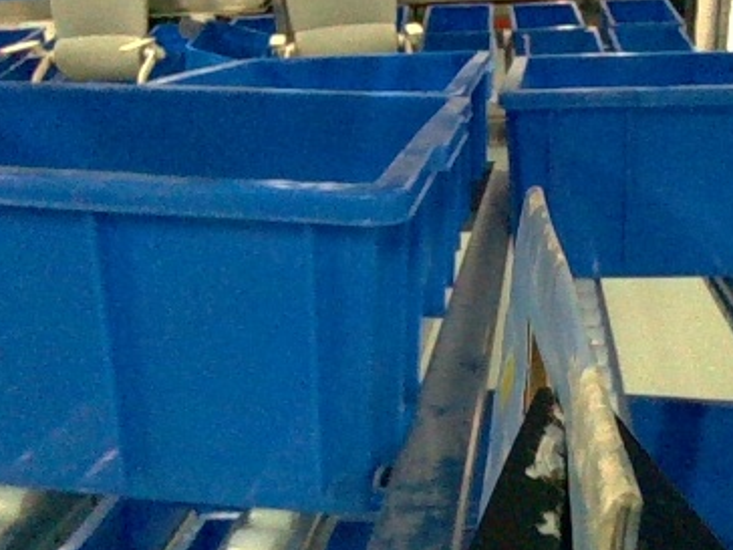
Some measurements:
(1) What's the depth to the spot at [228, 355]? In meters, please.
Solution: Roughly 0.398 m.
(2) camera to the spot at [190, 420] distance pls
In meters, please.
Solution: Roughly 0.416 m.
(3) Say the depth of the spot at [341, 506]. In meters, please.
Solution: Roughly 0.412 m.
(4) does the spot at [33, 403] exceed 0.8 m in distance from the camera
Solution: No.
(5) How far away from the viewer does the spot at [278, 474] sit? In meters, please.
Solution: Roughly 0.415 m.
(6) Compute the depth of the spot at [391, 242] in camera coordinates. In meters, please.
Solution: Roughly 0.378 m.
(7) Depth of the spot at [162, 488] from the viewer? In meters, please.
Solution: Roughly 0.433 m.
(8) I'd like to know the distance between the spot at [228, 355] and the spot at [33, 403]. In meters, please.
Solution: Roughly 0.109 m.
